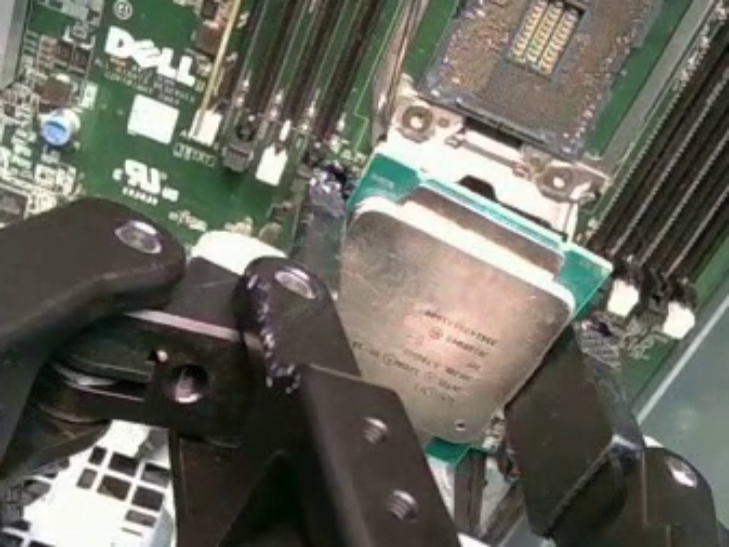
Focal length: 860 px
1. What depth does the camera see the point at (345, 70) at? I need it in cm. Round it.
25 cm.
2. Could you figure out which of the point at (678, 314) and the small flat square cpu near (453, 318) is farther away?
The point at (678, 314).
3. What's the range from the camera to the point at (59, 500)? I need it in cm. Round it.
30 cm.
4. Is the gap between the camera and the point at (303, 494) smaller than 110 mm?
Yes.
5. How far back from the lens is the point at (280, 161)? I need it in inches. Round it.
10 in.
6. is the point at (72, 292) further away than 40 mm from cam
Yes.
